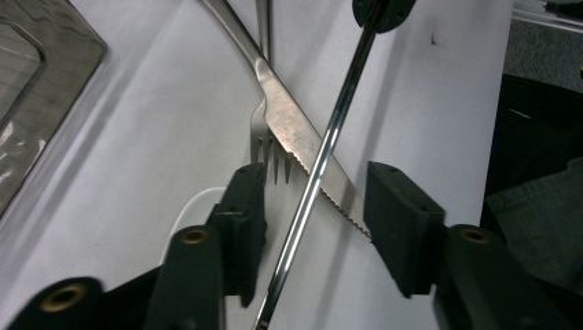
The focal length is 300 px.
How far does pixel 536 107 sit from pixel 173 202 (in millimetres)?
386

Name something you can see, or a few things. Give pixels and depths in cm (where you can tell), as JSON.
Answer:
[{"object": "steel fork", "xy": [271, 146], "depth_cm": 17.2}, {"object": "serrated steel table knife", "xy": [296, 134], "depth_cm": 16.1}, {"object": "thin shiny steel rod", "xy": [323, 157]}]

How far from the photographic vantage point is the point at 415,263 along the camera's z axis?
0.074m

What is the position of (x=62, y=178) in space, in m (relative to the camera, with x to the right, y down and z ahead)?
(-0.133, 0.007, 0.171)

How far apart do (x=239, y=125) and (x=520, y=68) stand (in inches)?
48.81

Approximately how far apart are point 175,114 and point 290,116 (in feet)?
0.239

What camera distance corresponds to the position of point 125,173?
0.562 feet

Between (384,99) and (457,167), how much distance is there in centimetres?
5.7

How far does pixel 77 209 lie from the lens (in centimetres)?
16.6

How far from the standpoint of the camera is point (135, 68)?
0.632 feet

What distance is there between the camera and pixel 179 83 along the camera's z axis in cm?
18.9

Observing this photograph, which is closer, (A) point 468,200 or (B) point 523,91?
(A) point 468,200

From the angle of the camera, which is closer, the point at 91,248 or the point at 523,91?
the point at 91,248

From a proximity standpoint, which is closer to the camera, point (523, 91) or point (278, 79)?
point (278, 79)

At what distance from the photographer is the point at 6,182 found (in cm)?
15.8

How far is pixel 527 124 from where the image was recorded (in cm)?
23.9

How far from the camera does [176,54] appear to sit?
19.5cm

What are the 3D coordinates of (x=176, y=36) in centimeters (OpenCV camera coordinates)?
(-7.7, -8.7, 19.9)
